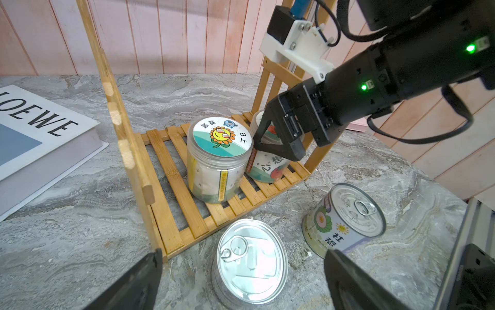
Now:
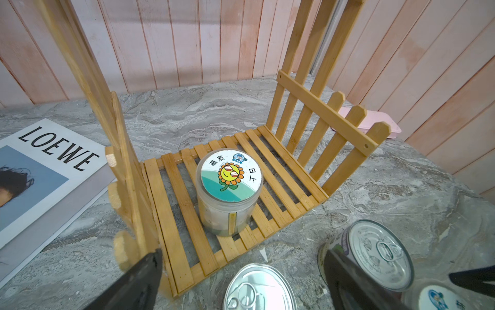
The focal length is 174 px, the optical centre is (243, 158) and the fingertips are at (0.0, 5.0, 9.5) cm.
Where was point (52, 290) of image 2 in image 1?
[19, 258]
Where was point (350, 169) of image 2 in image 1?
[328, 145]
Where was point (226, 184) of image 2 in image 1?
[218, 143]
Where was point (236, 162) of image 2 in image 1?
[226, 126]
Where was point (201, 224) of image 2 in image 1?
[190, 193]
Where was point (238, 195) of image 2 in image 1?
[230, 152]
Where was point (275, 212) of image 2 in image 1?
[262, 184]
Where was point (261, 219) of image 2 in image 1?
[249, 190]
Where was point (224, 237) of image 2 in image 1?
[213, 205]
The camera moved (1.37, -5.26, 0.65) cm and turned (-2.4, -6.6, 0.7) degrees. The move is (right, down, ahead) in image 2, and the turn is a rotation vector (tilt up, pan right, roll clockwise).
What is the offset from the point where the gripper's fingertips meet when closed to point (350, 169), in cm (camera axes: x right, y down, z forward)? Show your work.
Match in image 1: (328, 145)
Lens distortion: small
With the camera's turn undone = (328, 145) rotated by (2.4, 6.6, -0.7) degrees = (355, 135)
Disparity in y = 135 - 169 = -34 px
Pixels from centre = 135 - 158 = -23 px
Depth = (focal length · move down - pixels from centre · move ahead) / disparity = (174 · (-5.26) - (-23) · 0.65) / (-34) = (-915.24 - (-14.95)) / (-34) = -900.29 / (-34) = 26.5 cm
Right of the camera ≈ 16.4 cm
Down from the camera ≈ 1.5 cm
From the fingertips = (right, down, depth) - fingertips = (16.4, 1.5, 26.5) - (0.0, 5.0, 9.5) = (16.4, -3.5, 17.0) cm
Would closing now pinch that exact spot? no
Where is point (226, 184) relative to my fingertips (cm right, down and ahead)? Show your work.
Match in image 1: (218, 143)
Lens distortion: small
With the camera's turn undone = (218, 143) rotated by (2.4, 6.6, -0.7) degrees = (238, 136)
Disparity in y = 136 - 184 = -48 px
Pixels from centre = 136 - 158 = -22 px
Depth = (focal length · move down - pixels from centre · move ahead) / disparity = (174 · (-5.26) - (-22) · 0.65) / (-48) = (-915.24 - (-14.3)) / (-48) = -900.94 / (-48) = 18.8 cm
Right of the camera = (x - centre x) · depth / focal length = (226 - 243) · 18.8 / 174 = -1.8 cm
Down from the camera = (y - centre y) · depth / focal length = (184 - 158) · 18.8 / 174 = 2.8 cm
From the fingertips = (right, down, depth) - fingertips = (-1.8, 2.8, 18.8) - (0.0, 5.0, 9.5) = (-1.8, -2.2, 9.3) cm
Would closing now pinch that exact spot? no
